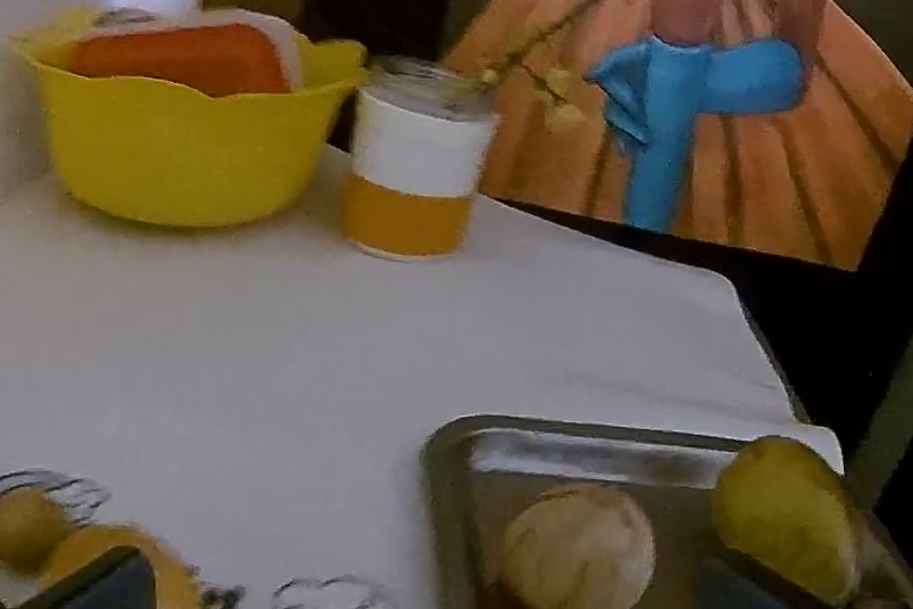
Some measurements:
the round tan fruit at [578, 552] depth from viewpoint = 10.3 in
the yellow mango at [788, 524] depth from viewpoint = 11.3 in
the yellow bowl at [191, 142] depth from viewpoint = 16.3 in
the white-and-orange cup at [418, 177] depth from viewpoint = 18.8 in
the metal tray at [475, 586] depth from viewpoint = 10.9 in
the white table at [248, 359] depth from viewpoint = 15.0 in
